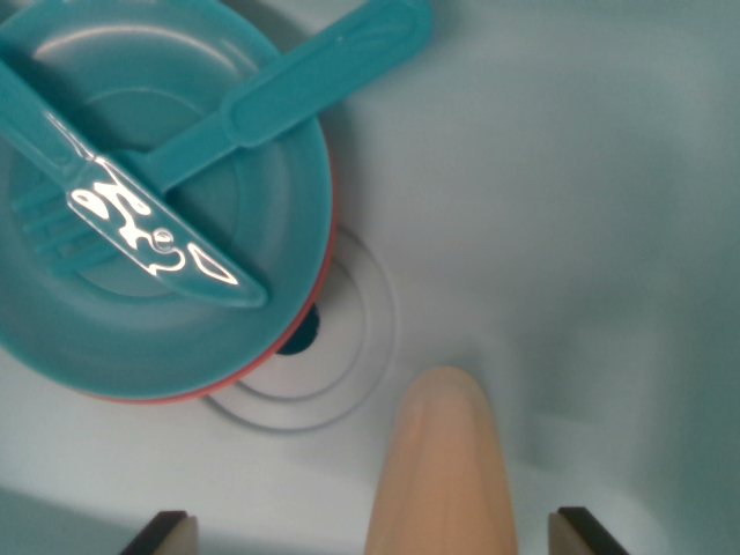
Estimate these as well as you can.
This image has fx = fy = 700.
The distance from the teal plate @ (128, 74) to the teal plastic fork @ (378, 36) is 6 cm.
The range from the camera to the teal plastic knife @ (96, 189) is 17 cm.
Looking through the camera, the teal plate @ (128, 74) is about 17 cm away.
